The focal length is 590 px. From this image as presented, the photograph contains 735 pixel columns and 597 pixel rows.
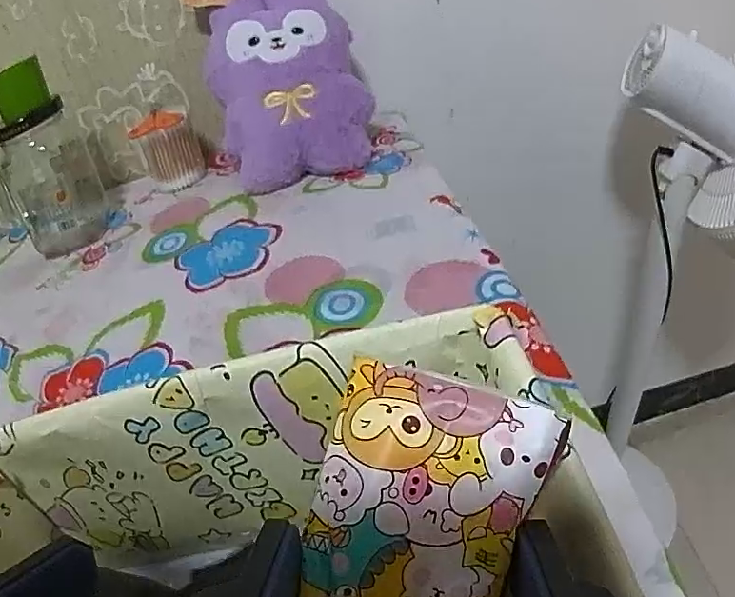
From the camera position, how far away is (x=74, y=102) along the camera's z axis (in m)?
0.56

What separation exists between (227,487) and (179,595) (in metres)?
0.04

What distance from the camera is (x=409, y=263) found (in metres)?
0.38

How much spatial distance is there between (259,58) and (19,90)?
0.707 ft

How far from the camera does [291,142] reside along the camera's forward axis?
48.9 cm

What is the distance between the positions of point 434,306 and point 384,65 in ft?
1.24

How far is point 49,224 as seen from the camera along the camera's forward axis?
48.2cm

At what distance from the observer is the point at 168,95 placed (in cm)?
58.6

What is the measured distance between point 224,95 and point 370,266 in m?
0.25

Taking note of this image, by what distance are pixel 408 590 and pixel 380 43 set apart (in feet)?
1.95

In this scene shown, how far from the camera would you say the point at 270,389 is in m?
0.18

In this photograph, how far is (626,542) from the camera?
0.11m

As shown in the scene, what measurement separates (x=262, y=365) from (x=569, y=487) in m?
0.10

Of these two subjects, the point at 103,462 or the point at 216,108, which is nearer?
the point at 103,462

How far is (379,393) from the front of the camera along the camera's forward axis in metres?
0.12

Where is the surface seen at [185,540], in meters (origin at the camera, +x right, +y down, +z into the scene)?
(-0.072, 0.091, 0.205)

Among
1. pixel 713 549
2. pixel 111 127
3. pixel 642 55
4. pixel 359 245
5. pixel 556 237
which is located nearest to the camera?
pixel 359 245

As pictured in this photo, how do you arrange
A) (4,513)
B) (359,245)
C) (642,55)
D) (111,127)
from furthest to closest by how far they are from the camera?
1. (111,127)
2. (642,55)
3. (359,245)
4. (4,513)

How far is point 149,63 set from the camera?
0.56 metres

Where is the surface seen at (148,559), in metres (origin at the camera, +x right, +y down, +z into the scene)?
(-0.091, 0.102, 0.209)

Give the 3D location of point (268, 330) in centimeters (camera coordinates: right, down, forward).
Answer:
(-6.0, 1.9, 34.9)

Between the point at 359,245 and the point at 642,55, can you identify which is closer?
the point at 359,245

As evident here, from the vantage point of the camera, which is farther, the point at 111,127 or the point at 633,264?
the point at 633,264
